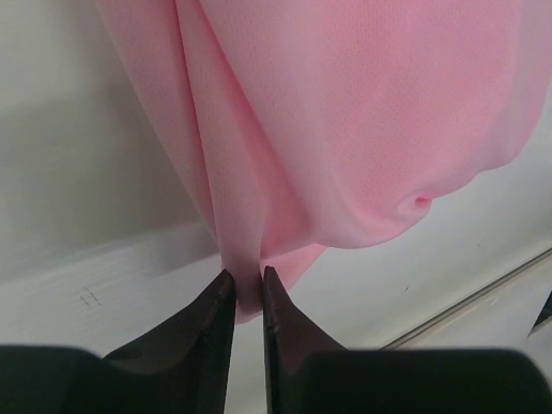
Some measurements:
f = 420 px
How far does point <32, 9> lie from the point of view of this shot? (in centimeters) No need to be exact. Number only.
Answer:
11
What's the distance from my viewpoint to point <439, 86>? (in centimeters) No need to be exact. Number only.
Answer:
16
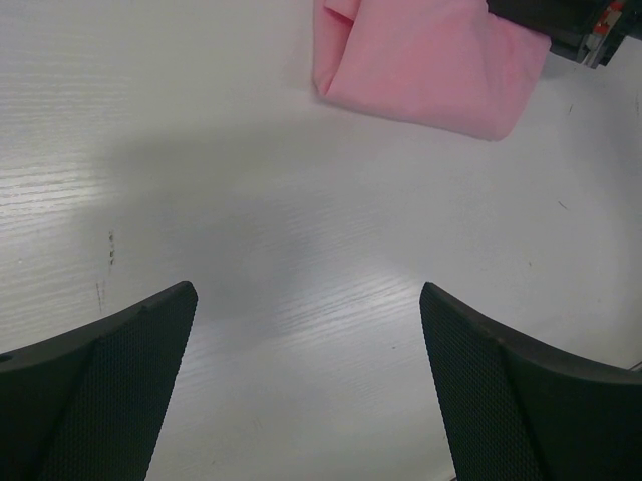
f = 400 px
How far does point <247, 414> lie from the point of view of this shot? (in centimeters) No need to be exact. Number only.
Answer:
28
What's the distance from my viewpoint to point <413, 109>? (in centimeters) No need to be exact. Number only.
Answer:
29
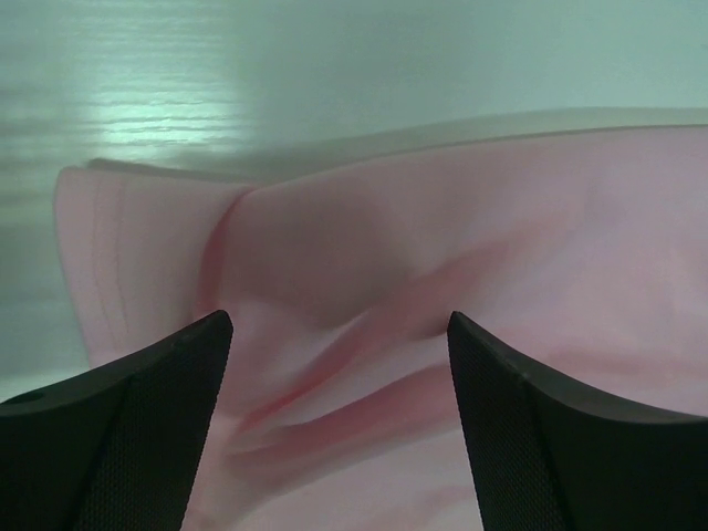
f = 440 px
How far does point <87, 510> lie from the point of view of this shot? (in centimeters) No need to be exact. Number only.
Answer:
7
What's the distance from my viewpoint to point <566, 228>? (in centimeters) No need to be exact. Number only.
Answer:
18
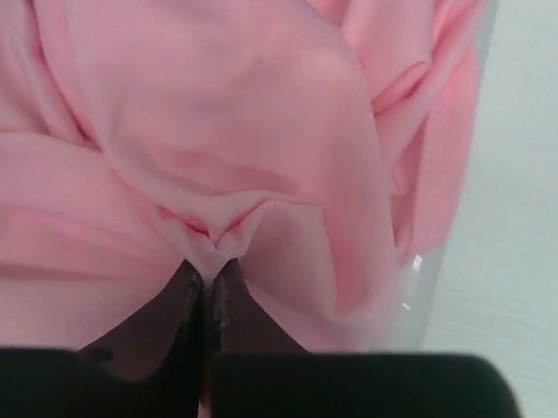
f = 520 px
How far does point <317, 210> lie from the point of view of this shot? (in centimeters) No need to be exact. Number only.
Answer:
16
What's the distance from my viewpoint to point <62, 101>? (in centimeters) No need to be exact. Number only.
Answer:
18
